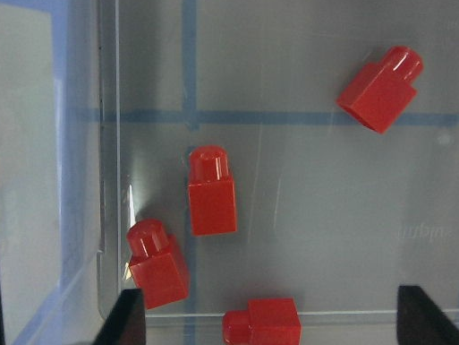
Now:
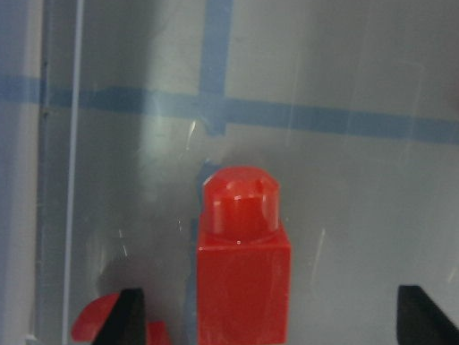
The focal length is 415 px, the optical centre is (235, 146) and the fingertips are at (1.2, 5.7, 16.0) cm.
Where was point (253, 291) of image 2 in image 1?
[217, 205]
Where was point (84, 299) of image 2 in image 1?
[129, 224]
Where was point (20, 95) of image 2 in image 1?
[89, 118]
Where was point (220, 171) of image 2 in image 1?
[197, 148]
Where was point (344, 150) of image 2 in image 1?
[261, 133]
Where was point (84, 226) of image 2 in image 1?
[127, 185]
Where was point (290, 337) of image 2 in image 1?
[239, 229]
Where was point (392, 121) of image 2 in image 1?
[284, 115]
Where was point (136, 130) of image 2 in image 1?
[151, 131]
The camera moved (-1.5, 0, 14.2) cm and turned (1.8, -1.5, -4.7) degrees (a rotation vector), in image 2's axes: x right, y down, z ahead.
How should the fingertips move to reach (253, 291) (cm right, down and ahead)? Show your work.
Match in image 1: (217, 205)
Lens distortion: small
Corrected for the turn = (217, 205) rotated by (-1.8, 1.5, 4.7) degrees = (222, 217)
Shift in y = 217 − 291 = -74 px
Pixels from centre = 217 − 146 = 71 px
Depth = (focal length × move down − pixels from centre × move ahead) ÷ shift = (415 × 0 − 71 × 14.2) ÷ (-74) = (0 − 1008.2) ÷ (-74) = -1008.2 ÷ (-74) = 13.6 cm
Right of the camera = (x − centre x) × depth ÷ focal length = (253 − 235) × 13.6 ÷ 415 = 0.6 cm
Down from the camera = (y − centre y) × depth ÷ focal length = (291 − 146) × 13.6 ÷ 415 = 4.8 cm
Offset = (right, down, depth) − fingertips = (0.6, 4.8, 13.6) − (1.2, 5.7, 16.0) = (-0.6, -0.9, -2.4) cm
Would the fingertips close on that exact spot? maybe
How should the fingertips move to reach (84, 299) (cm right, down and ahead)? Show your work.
Match in image 1: (129, 224)
Lens distortion: small
Corrected for the turn = (129, 224) rotated by (-1.8, 1.5, 4.7) degrees = (133, 228)
Shift in y = 228 − 299 = -71 px
Pixels from centre = 228 − 146 = 82 px
Depth = (focal length × move down − pixels from centre × move ahead) ÷ shift = (415 × 0 − 82 × 14.2) ÷ (-71) = (0 − 1164.4) ÷ (-71) = -1164.4 ÷ (-71) = 16.4 cm
Right of the camera = (x − centre x) × depth ÷ focal length = (84 − 235) × 16.4 ÷ 415 = -6.0 cm
Down from the camera = (y − centre y) × depth ÷ focal length = (299 − 146) × 16.4 ÷ 415 = 6.0 cm
Offset = (right, down, depth) − fingertips = (-6.0, 6.0, 16.4) − (1.2, 5.7, 16.0) = (-7.2, 0.3, 0.4) cm
Would the fingertips close on that exact spot? no
